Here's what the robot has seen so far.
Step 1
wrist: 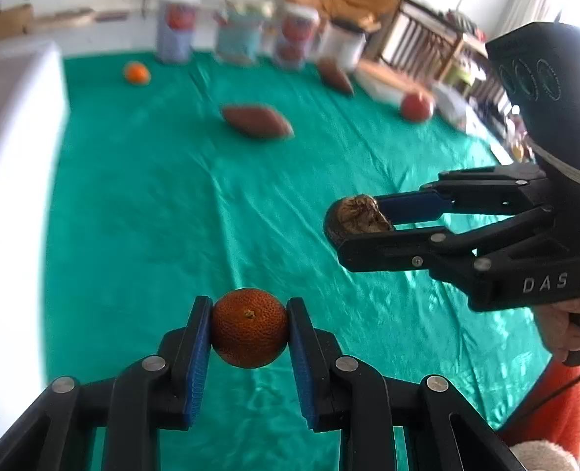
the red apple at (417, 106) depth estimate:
49.7 cm
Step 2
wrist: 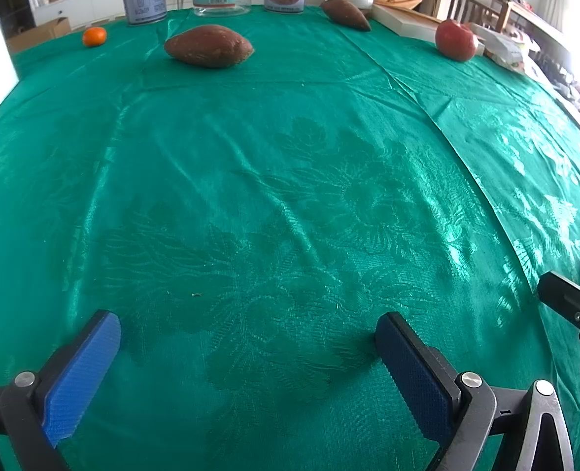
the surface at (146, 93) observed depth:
19.4 cm
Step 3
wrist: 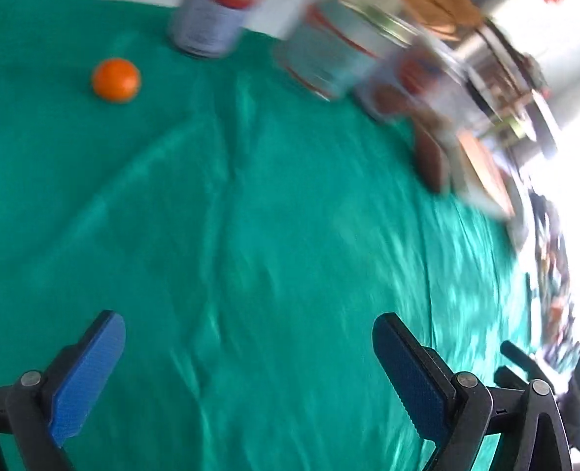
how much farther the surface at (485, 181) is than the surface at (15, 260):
26.8 cm
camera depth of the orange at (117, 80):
15.3 cm
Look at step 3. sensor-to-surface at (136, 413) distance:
13.0 cm
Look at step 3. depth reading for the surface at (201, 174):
18.9 cm
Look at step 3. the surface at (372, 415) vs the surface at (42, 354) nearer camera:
the surface at (42, 354)
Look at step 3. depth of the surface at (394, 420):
22.3 cm
